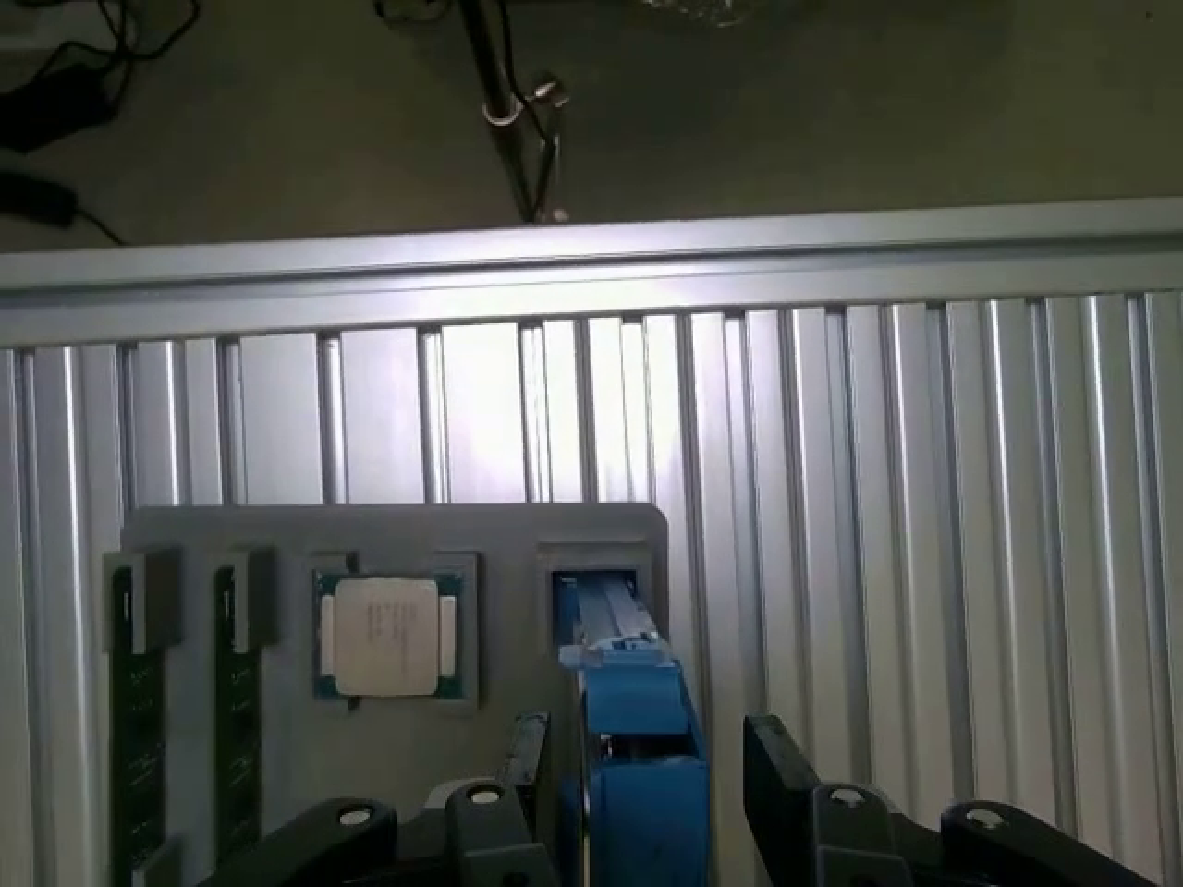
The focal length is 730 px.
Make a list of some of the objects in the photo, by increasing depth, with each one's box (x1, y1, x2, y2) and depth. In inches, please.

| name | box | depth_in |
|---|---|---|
| blue network cable connector | [555, 571, 710, 887] | 4.6 |
| green memory module | [107, 558, 166, 887] | 10.1 |
| green memory module | [214, 567, 262, 865] | 10.1 |
| gray plastic tray | [122, 504, 667, 883] | 10.7 |
| metal stand pole | [457, 0, 534, 224] | 17.6 |
| black power adapter | [0, 65, 116, 153] | 43.4 |

